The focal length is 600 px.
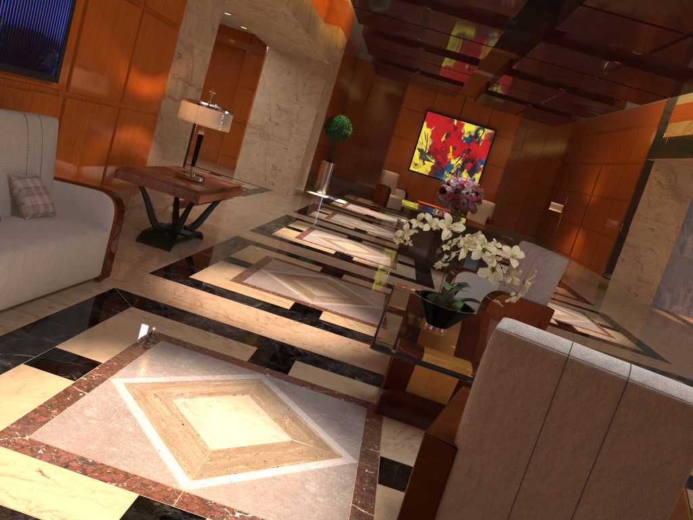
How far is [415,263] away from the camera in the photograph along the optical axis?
839 centimetres

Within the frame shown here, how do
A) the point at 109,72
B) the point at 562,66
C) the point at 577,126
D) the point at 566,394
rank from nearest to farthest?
the point at 566,394 < the point at 109,72 < the point at 562,66 < the point at 577,126

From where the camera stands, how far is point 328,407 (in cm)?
304

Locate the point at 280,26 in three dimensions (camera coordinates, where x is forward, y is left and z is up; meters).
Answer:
(9.20, 1.01, 3.22)

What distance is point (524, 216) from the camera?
18.8 m

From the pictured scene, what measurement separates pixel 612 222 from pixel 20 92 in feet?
39.0

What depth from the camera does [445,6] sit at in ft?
25.6

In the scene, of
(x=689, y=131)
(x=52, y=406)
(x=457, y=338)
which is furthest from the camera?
(x=689, y=131)

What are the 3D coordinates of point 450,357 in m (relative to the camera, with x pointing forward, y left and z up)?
(2.79, -0.48, -0.57)

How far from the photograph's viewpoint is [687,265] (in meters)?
11.9

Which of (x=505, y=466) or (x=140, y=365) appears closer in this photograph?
(x=505, y=466)

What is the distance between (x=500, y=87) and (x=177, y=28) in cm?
800

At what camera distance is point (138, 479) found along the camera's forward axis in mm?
2050

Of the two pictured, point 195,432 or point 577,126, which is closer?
point 195,432

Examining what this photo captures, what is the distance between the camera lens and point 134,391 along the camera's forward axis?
8.60 ft

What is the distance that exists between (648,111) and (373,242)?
7.50 meters

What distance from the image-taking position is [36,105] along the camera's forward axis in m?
3.84

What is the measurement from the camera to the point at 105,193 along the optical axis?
3723 millimetres

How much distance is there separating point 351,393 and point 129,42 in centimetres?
328

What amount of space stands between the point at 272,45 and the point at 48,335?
9.86 meters

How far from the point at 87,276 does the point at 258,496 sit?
79.6 inches

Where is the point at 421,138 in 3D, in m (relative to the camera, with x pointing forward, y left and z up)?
(16.58, -2.07, 2.70)

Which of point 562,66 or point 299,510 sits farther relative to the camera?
point 562,66
